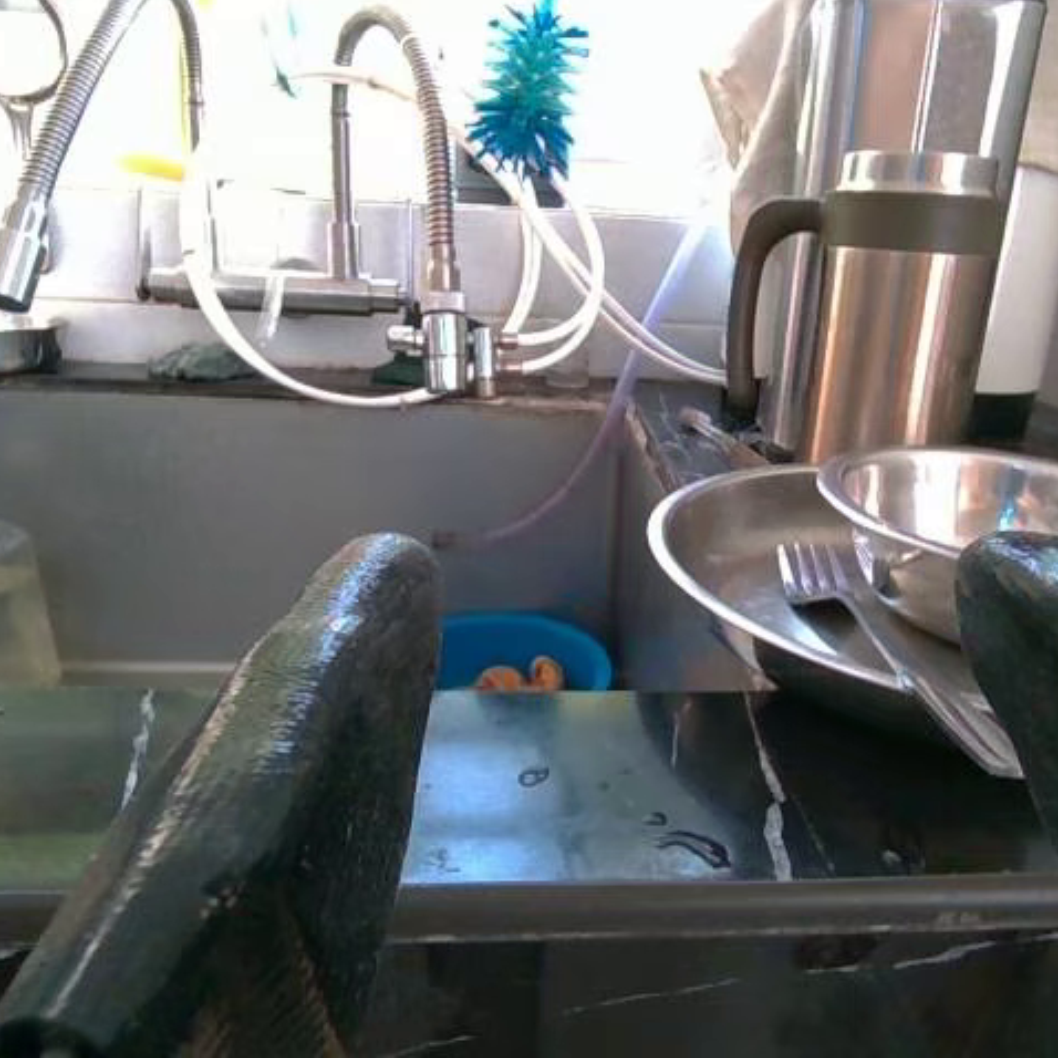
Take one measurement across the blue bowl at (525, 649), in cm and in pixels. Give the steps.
True size ≈ 4.5 cm
Endpoints: (525, 675), (526, 613)
Apparent size = √((526 - 525)² + (675 - 613)²) = 62 px
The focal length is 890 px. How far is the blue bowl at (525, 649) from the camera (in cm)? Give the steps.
Distance = focal length × true size / apparent size = 890 × 4.5 / 62 = 64.6 cm
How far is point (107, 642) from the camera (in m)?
0.666
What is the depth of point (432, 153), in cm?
46.0
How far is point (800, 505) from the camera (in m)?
0.351
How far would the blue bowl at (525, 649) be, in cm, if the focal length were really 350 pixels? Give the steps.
Distance = focal length × true size / apparent size = 350 × 4.5 / 62 = 25.4 cm
